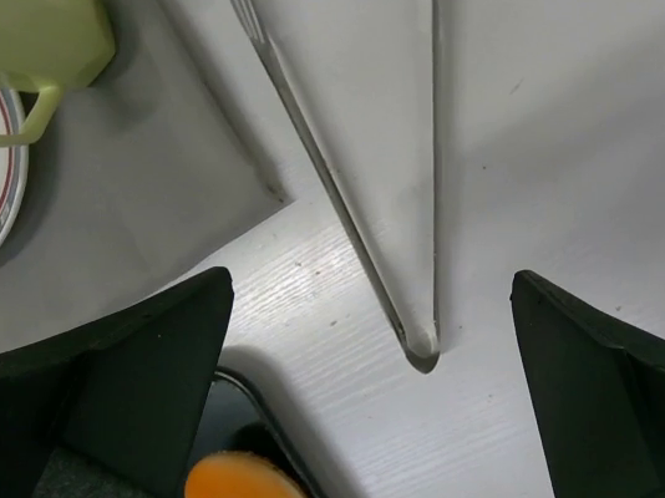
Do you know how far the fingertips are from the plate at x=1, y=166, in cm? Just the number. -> 31.5
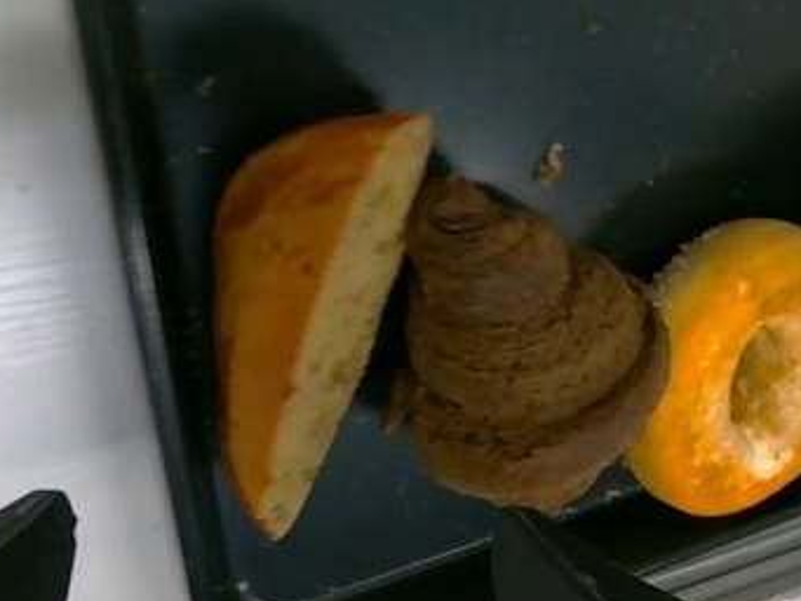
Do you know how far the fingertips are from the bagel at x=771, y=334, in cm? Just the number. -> 18.9
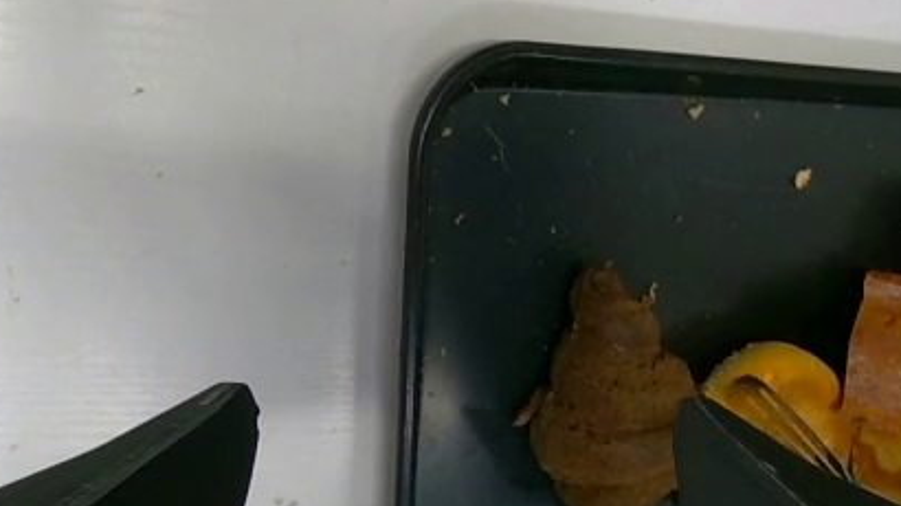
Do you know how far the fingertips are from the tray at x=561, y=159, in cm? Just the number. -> 19.0
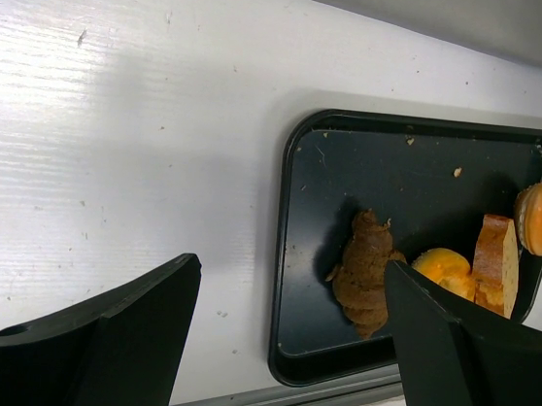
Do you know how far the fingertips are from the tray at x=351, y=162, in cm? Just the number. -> 18.5
